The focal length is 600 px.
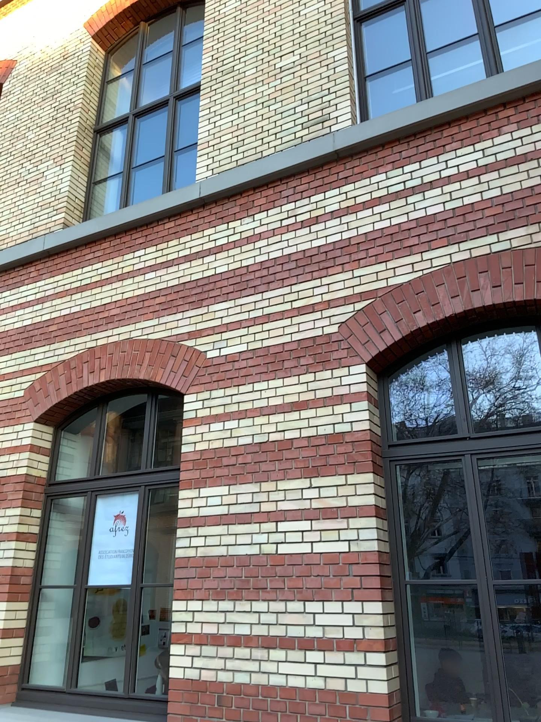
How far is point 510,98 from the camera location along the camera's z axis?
4.33 metres

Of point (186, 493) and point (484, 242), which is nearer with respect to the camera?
point (484, 242)

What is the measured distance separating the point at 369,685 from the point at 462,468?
1429mm

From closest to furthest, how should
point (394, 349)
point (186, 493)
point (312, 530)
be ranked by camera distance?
point (312, 530) < point (394, 349) < point (186, 493)

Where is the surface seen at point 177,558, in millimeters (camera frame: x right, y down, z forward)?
(-676, 1509, 4406)

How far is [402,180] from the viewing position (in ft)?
15.1

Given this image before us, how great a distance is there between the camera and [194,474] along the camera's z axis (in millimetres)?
4617

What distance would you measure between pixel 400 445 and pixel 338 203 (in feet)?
6.51

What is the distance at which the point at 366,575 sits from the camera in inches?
146

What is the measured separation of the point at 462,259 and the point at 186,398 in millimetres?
2382

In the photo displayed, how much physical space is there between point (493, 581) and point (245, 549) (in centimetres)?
163

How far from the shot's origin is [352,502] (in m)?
3.93

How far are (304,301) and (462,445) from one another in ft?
5.17

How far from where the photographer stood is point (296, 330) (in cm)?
459

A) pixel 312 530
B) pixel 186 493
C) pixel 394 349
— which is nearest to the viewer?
pixel 312 530

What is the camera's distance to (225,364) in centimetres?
480

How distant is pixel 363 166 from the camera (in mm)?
4805

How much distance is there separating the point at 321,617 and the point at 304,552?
41 cm

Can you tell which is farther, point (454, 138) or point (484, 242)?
point (454, 138)

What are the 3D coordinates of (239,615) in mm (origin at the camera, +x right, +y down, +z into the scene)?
(-201, 1756, 4023)

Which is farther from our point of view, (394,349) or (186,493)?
(186,493)

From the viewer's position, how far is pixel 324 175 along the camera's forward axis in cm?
497

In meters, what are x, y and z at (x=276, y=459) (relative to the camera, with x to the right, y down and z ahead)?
(0.05, 0.76, 4.30)
